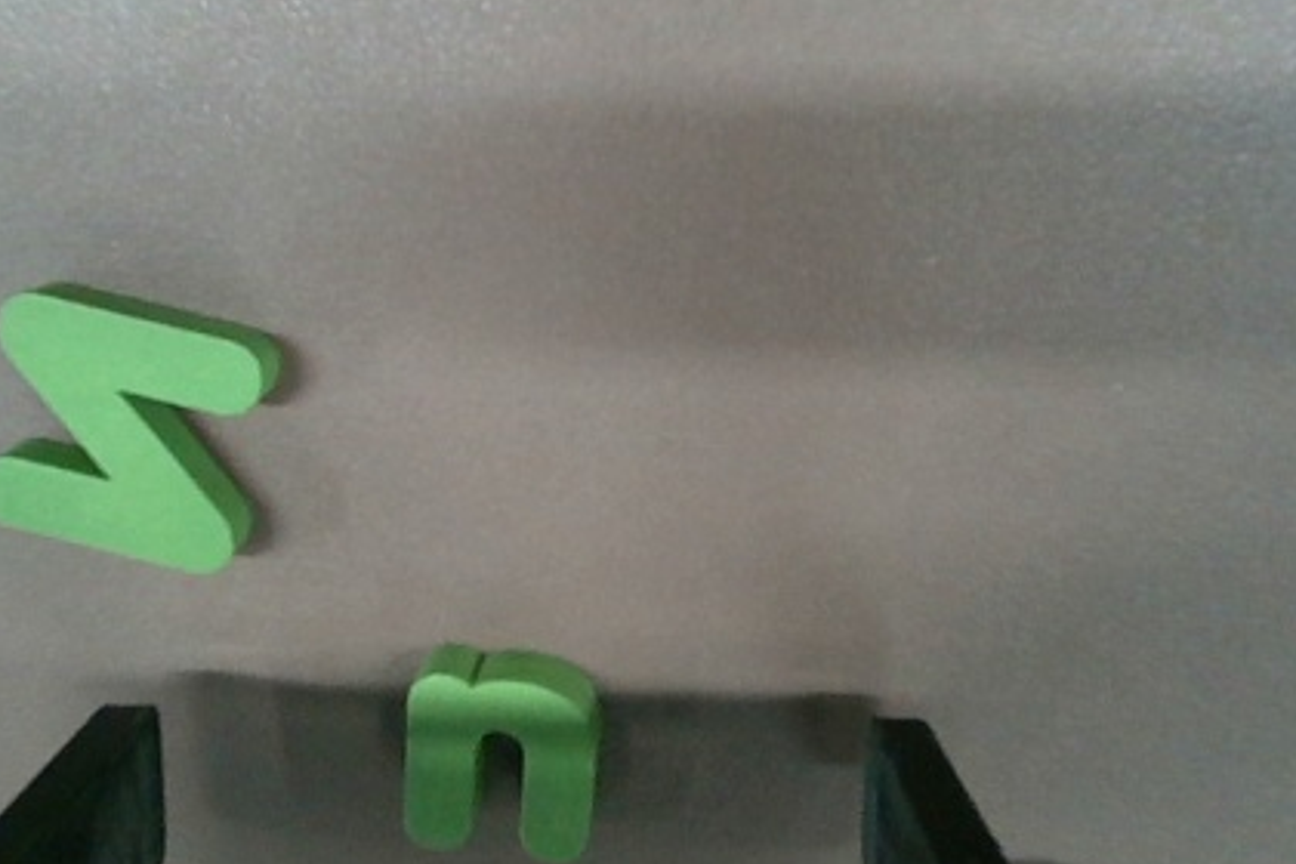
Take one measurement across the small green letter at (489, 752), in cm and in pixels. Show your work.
Actual span ≈ 2.3 cm
Edges: (406, 743), (596, 764)
Span in the image = √((596 - 406)² + (764 - 743)²) = 191 px
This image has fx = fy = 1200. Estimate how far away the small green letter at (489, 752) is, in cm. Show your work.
Distance = focal length × actual span / span in the image = 1200 × 2.3 / 191 = 14.5 cm
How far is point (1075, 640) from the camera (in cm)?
14.6
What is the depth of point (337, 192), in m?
0.139
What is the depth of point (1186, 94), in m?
0.131
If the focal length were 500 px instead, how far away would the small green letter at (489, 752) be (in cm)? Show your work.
Distance = focal length × actual span / span in the image = 500 × 2.3 / 191 = 6.0 cm
